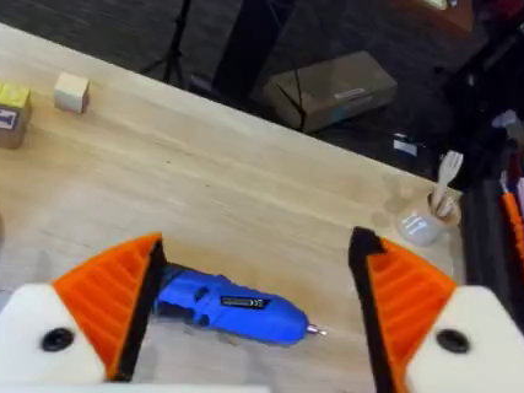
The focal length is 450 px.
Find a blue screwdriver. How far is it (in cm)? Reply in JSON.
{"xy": [217, 305], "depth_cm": 42.6}
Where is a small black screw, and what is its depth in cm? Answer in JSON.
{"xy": [59, 338], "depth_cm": 11.7}
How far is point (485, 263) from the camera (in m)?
0.58
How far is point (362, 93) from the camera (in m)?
1.84
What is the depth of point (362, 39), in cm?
242.2
